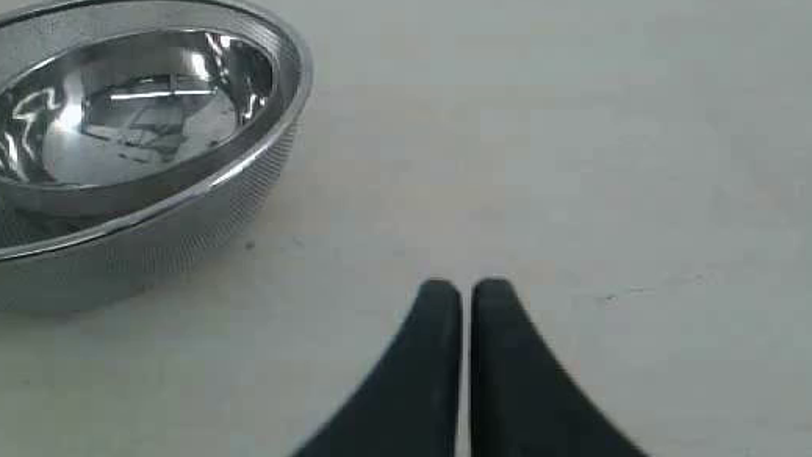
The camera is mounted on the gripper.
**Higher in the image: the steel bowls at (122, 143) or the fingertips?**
the steel bowls at (122, 143)

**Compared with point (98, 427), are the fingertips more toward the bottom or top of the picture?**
top

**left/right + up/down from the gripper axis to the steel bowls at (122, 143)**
179mm left, 76mm down

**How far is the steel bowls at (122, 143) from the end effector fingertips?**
333mm

